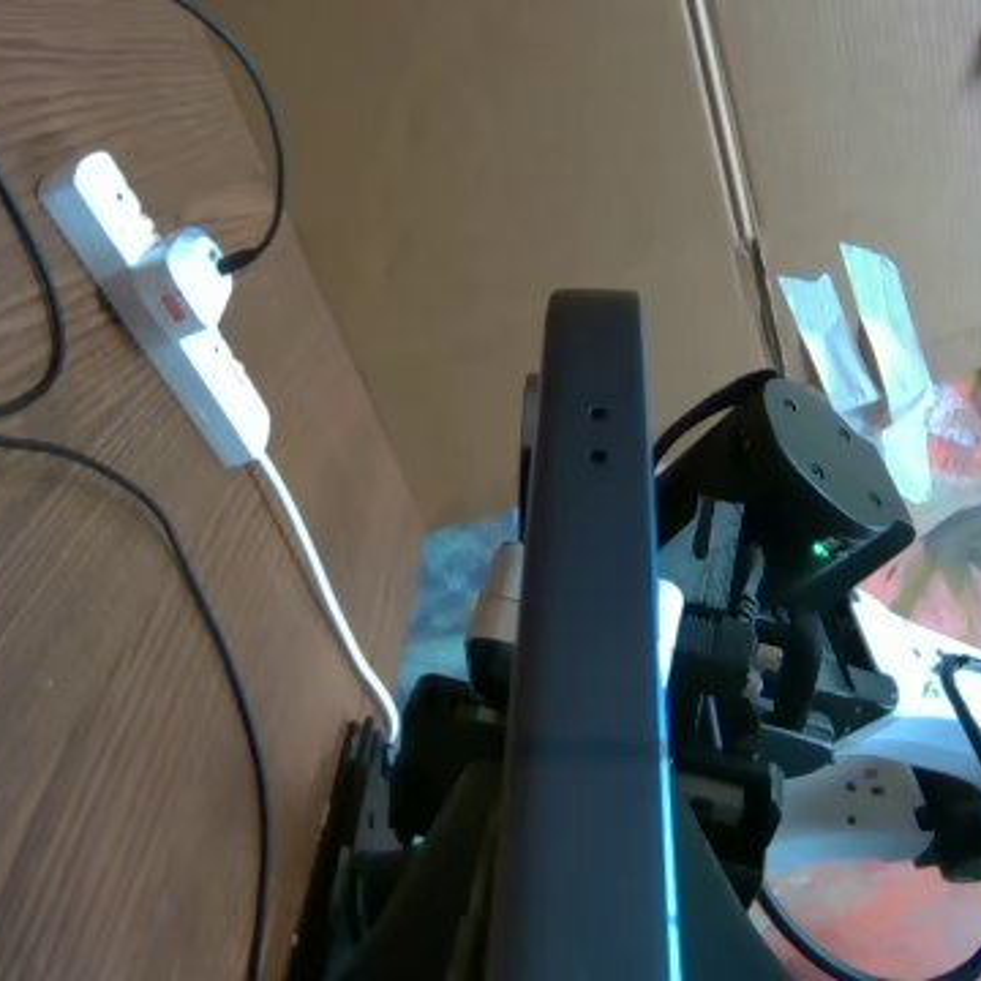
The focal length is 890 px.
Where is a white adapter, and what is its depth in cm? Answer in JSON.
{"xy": [162, 282], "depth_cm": 50.0}
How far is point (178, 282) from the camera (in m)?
0.500
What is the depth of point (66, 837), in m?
0.362
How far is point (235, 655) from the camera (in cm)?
54.0
